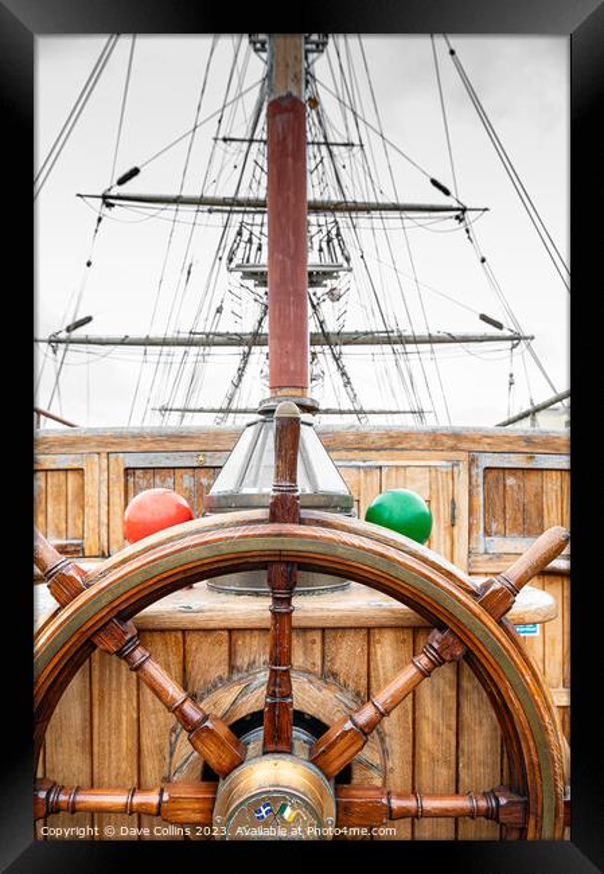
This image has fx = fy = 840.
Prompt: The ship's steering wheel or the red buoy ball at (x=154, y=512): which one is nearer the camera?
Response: The ship's steering wheel

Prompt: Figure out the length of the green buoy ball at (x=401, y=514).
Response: Approx. 0.16 m

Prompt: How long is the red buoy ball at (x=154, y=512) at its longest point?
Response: Approx. 0.16 m

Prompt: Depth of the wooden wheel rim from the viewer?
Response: Approx. 1.67 m

